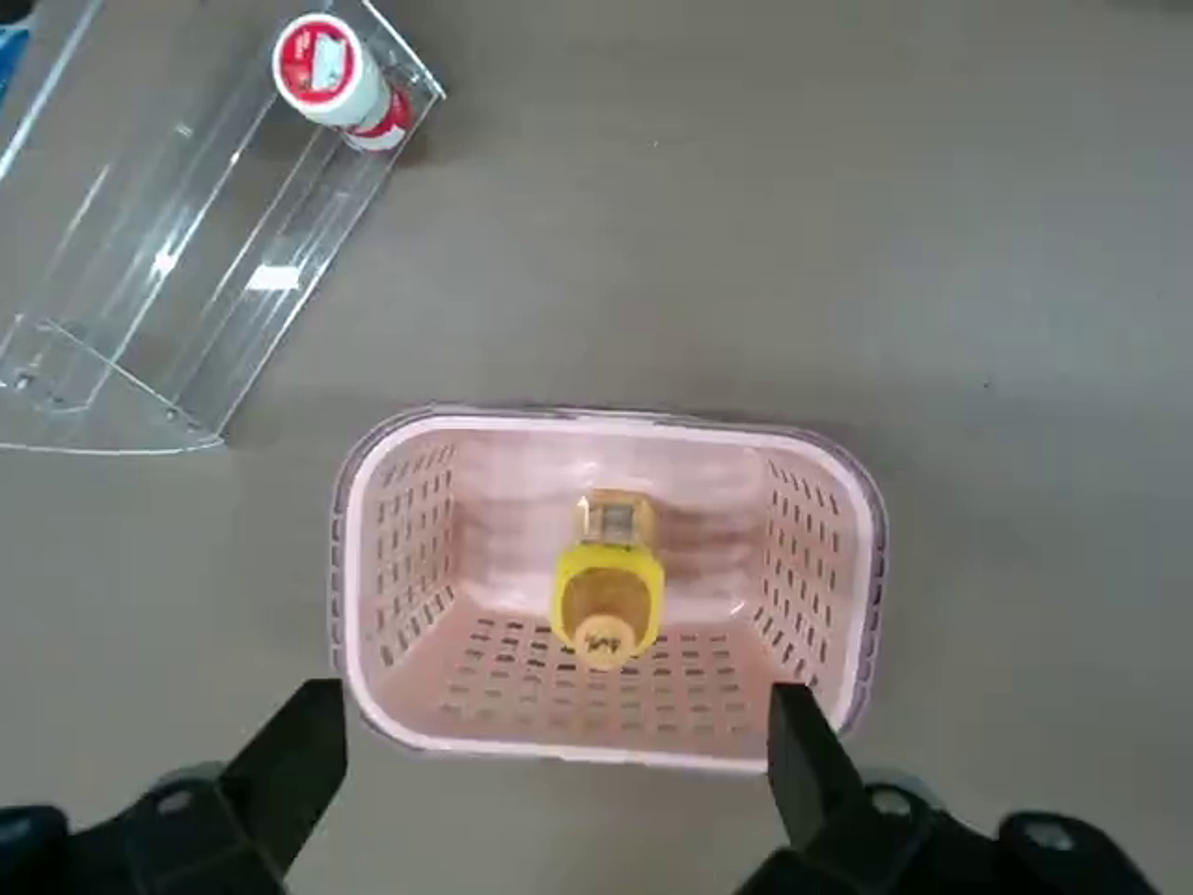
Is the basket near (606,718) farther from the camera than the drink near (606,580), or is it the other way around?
basket

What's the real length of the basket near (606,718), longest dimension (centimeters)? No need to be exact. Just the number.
30

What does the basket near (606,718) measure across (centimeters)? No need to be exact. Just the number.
20

